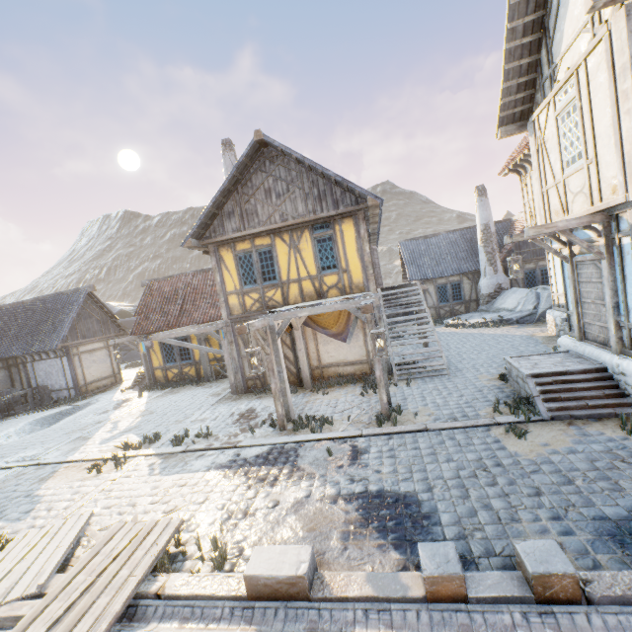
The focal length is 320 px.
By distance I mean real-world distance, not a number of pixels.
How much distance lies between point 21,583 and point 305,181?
1120cm

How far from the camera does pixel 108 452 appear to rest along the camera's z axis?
878 cm

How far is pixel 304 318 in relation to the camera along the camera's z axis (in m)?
11.3

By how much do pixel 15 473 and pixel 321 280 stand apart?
10.5m

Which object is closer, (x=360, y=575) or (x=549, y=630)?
(x=549, y=630)

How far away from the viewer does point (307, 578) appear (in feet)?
11.4

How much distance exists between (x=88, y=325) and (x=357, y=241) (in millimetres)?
16722

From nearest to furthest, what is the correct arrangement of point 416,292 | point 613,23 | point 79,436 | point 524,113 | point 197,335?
point 613,23 → point 524,113 → point 79,436 → point 416,292 → point 197,335

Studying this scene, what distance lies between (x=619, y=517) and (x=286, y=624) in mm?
4175

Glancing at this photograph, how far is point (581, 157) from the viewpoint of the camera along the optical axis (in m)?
6.68

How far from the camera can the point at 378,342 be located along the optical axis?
6.33m

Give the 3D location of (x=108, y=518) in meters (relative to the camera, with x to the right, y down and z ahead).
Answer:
(-3.81, 3.72, 5.80)

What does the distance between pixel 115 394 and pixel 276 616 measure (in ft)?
55.2

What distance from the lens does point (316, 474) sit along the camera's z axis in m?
6.02

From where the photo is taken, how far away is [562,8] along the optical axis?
22.5 ft

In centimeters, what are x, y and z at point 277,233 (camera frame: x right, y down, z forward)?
(-138, -300, 1148)

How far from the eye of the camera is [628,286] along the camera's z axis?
20.3ft

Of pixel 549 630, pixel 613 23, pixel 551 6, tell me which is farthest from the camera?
pixel 551 6

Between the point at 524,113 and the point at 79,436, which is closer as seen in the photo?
the point at 524,113

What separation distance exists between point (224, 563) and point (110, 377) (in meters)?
18.7

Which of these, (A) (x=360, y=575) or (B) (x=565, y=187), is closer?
(A) (x=360, y=575)

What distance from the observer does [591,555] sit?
3.50 m

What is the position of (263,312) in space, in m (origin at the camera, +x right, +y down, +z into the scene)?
(-1.99, -0.13, 11.88)
